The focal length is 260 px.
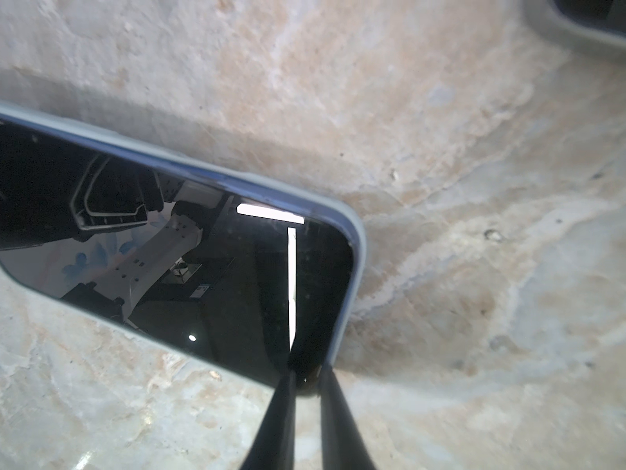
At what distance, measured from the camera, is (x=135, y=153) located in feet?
0.285

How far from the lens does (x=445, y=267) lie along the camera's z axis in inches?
3.32

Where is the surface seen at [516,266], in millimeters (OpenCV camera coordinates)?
(61, 9, 80)

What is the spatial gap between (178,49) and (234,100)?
0.074ft

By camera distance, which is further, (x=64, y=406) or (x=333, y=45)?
(x=64, y=406)

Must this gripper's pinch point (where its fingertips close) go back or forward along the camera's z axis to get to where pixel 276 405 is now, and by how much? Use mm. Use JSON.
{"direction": "back", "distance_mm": 20}

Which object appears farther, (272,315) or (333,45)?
(272,315)

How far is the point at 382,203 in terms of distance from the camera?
0.082 m

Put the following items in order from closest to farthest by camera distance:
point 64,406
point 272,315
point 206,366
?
point 272,315 → point 206,366 → point 64,406

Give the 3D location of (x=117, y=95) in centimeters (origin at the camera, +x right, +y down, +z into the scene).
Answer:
(-6.7, -4.5, 8.9)

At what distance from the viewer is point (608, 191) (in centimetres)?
7.0

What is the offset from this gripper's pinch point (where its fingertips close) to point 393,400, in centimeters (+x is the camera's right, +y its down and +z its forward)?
(3.5, 1.0, 0.9)

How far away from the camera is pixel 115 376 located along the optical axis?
0.441 feet

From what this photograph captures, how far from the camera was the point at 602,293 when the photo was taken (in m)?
0.078

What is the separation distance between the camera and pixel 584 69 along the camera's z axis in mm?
64

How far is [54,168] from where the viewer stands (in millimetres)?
91

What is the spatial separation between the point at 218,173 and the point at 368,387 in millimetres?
94

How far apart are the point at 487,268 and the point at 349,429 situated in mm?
59

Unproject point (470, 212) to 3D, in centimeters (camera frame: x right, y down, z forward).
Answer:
(4.6, -0.6, 7.8)

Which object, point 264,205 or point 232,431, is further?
point 232,431

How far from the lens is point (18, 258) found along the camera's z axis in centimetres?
10.6

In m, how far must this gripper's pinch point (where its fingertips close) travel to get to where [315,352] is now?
0.011

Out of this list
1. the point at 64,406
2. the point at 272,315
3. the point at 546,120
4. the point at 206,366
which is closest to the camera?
the point at 546,120

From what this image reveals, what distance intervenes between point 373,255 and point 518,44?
0.063 meters

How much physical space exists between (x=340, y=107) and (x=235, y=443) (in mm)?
150

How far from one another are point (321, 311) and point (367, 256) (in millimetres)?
24

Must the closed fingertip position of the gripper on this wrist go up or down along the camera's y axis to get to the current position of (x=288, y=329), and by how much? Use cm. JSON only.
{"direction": "up", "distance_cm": 1.8}
